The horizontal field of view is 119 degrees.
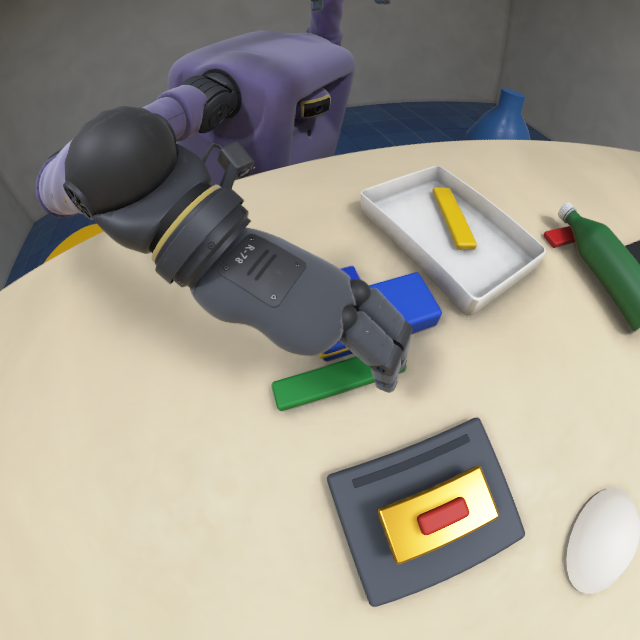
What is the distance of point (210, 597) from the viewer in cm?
18.8

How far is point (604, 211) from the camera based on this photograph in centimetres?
41.4

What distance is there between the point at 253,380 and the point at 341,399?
3.56 inches

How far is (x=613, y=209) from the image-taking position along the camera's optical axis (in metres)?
0.419

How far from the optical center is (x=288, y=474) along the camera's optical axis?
25.2cm

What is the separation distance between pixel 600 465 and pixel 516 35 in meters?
4.343

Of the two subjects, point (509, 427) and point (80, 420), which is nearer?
point (509, 427)

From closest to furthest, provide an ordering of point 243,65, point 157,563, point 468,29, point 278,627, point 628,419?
point 278,627 < point 157,563 < point 628,419 < point 243,65 < point 468,29

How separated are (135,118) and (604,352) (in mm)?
507

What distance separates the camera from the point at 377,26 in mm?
2005

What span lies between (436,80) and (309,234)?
145.11 inches

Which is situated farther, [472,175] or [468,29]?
[468,29]

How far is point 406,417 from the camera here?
27.1 centimetres

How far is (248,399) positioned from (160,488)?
0.133 meters

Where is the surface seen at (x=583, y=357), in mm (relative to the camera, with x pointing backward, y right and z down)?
(-276, 318, 45)

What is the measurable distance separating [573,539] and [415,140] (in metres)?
2.786

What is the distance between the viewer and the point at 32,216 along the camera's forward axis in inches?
93.17

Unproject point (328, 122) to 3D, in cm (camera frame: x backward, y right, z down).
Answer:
(-77.0, 2.5, -57.2)

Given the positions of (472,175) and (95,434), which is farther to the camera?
(472,175)

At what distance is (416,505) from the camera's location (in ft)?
0.639

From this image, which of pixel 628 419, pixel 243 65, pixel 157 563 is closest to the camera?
pixel 157 563

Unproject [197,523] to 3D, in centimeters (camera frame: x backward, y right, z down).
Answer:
(-22.9, -11.4, 19.0)

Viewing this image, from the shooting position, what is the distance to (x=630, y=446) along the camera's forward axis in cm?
20.8
